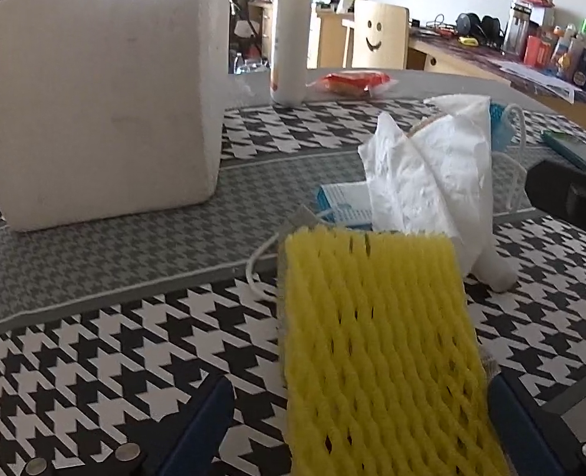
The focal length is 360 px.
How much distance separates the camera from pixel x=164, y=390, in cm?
Around 13.4 cm.
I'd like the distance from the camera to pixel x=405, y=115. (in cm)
Around 37.1 cm.
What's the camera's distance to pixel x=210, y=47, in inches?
Around 7.1 in.
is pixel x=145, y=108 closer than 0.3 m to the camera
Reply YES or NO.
YES.
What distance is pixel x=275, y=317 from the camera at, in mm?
Around 163 mm.
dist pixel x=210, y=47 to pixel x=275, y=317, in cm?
Around 14.8 cm.
